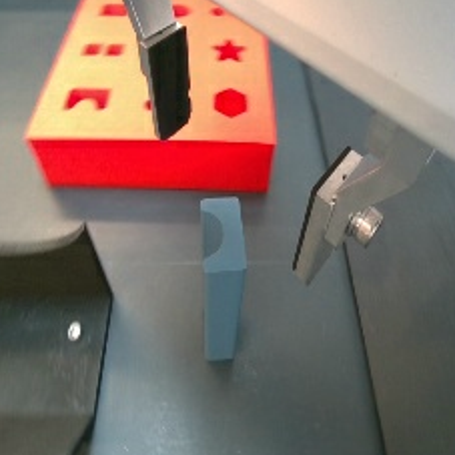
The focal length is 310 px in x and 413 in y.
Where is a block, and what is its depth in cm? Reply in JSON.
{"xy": [225, 265], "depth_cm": 16.6}
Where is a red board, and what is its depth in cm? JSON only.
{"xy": [91, 125], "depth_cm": 28.9}
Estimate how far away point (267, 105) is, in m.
0.307
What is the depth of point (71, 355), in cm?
23.8
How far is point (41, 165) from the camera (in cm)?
30.4
